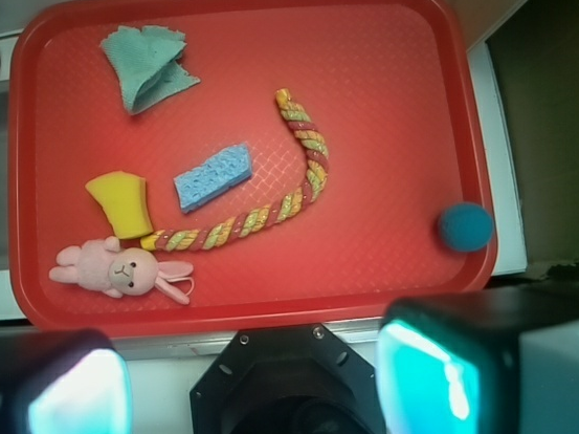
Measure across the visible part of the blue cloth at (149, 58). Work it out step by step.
Real size ≈ 6.7 cm
Opposite edges: (138, 28), (165, 99)
Size in pixels = √((165 − 138)² + (99 − 28)²) = 76 px
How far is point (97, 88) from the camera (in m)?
0.29
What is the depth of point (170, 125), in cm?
29.0
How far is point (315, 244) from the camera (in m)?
0.28
